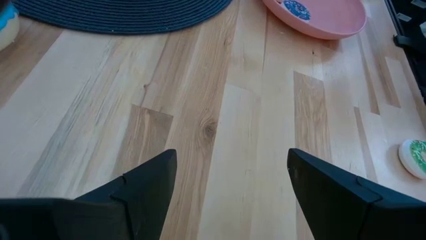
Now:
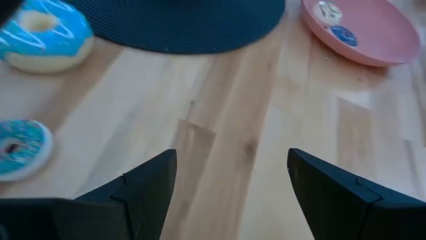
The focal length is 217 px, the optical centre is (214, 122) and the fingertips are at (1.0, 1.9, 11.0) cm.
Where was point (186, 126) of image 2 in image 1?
[140, 111]
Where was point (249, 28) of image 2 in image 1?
[203, 4]
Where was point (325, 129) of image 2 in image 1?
[282, 104]
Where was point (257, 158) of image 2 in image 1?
[216, 138]
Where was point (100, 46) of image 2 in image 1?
[33, 29]
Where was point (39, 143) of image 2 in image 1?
out of view
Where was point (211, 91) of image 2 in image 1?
[165, 72]
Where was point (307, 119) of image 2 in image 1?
[265, 95]
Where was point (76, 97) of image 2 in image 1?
[7, 87]
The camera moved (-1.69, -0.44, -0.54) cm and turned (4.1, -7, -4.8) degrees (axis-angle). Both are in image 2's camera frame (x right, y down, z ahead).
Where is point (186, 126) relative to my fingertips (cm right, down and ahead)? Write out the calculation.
Same point in image 1: (140, 111)
Lens distortion: small
Corrected for the turn = (140, 111) rotated by (-4.1, 7, 4.8) degrees = (169, 122)
Parallax in x = 169 − 186 = -17 px
Pixels from centre = 169 − 214 = -45 px
Depth = (focal length × move right − pixels from centre × move ahead) ÷ parallax = (217 × (-1.69) − (-45) × (-0.54)) ÷ (-17) = (-366.73 − 24.3) ÷ (-17) = -391.03 ÷ (-17) = 23.0 cm
Right of the camera = (x − centre x) × depth ÷ focal length = (186 − 214) × 23.0 ÷ 217 = -3.0 cm
Down from the camera = (y − centre y) × depth ÷ focal length = (126 − 122) × 23.0 ÷ 217 = 0.4 cm
From the fingertips = (right, down, depth) − fingertips = (-3.0, 0.4, 23.0) − (1.0, 1.9, 11.0) = (-4.0, -1.5, 12.0) cm
Between the fingers? no
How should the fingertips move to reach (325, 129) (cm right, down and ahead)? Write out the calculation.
Same point in image 1: (282, 104)
Lens distortion: small
Corrected for the turn = (282, 104) rotated by (-4.1, 7, 4.8) degrees = (313, 126)
Parallax in x = 313 − 325 = -12 px
Pixels from centre = 313 − 214 = 99 px
Depth = (focal length × move right − pixels from centre × move ahead) ÷ parallax = (217 × (-1.69) − 99 × (-0.54)) ÷ (-12) = (-366.73 − (-53.46)) ÷ (-12) = -313.27 ÷ (-12) = 26.1 cm
Right of the camera ≈ 13.4 cm
Down from the camera ≈ 0.7 cm
From the fingertips = (right, down, depth) − fingertips = (13.4, 0.7, 26.1) − (1.0, 1.9, 11.0) = (12.4, -1.2, 15.1) cm
Between the fingers? no
